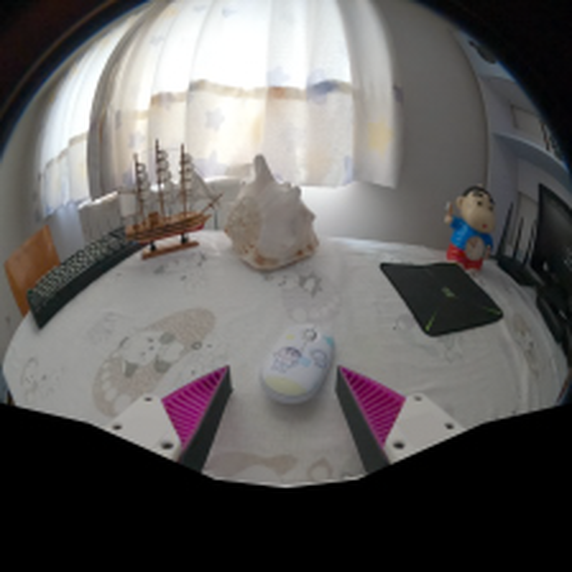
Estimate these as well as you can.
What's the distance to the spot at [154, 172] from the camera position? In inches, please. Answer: 22.8 inches
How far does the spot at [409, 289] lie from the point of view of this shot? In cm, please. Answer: 34.9 centimeters
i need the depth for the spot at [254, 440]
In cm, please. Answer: 15.1 centimeters
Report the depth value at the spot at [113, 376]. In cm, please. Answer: 17.4 centimeters
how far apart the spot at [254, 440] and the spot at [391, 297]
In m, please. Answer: 0.289 meters
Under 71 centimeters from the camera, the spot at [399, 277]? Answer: yes
